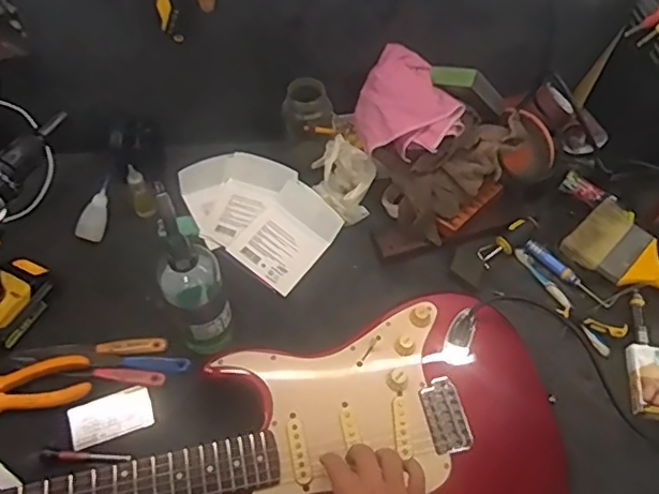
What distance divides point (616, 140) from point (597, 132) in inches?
1.19

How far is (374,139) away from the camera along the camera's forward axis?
0.80m

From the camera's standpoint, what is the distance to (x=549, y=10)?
2.649 feet

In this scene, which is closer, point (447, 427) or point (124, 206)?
point (447, 427)

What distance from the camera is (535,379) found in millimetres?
718

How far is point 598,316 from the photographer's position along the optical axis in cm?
78.4

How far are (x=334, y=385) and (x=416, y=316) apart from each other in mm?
131

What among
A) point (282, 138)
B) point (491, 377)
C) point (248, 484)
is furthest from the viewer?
point (282, 138)

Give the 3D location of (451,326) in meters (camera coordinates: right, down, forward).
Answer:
(0.151, 0.097, 0.733)

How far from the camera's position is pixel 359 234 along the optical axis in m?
0.85

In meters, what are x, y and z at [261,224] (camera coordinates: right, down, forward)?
(-0.091, -0.031, 0.822)

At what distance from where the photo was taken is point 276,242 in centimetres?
81.3

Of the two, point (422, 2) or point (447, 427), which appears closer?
point (447, 427)

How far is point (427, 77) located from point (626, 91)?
0.29m

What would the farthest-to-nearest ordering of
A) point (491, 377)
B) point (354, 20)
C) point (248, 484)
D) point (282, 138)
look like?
point (282, 138) → point (354, 20) → point (491, 377) → point (248, 484)

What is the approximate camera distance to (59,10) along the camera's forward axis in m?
0.70

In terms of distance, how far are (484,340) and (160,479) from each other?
40.1cm

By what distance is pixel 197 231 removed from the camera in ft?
2.74

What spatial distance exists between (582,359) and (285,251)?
411 millimetres

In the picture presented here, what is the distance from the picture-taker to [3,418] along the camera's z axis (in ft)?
2.30

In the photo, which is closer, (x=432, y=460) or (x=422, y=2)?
(x=432, y=460)

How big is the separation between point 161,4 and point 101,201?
280 mm

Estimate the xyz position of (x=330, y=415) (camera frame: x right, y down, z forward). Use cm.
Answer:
(0.2, 18.5, 66.4)
